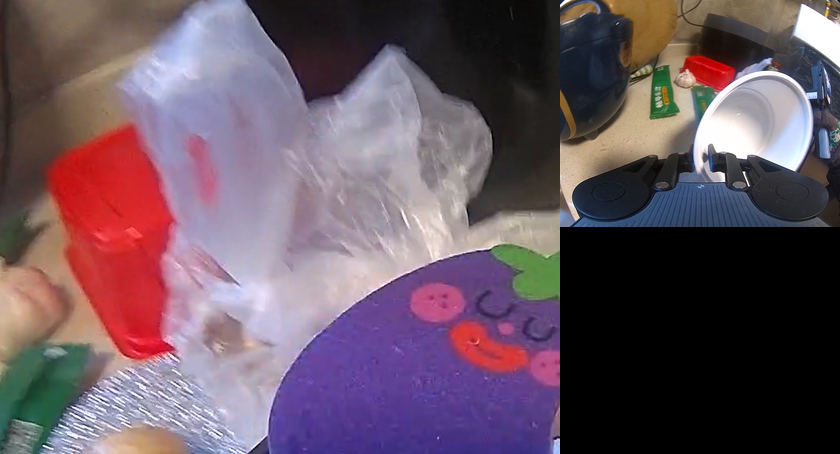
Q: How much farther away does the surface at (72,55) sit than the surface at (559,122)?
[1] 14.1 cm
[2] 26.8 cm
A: [2] 26.8 cm
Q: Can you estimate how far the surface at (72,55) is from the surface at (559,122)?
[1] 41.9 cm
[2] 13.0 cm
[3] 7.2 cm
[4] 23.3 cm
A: [1] 41.9 cm
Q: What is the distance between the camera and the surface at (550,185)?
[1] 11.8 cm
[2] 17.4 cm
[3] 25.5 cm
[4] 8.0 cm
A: [3] 25.5 cm
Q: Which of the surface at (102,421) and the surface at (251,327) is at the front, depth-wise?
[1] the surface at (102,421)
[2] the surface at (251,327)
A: [2] the surface at (251,327)
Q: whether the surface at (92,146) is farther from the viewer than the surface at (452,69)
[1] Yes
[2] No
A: [1] Yes
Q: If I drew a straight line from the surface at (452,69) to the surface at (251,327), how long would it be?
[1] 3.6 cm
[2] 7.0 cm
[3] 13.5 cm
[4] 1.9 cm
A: [3] 13.5 cm
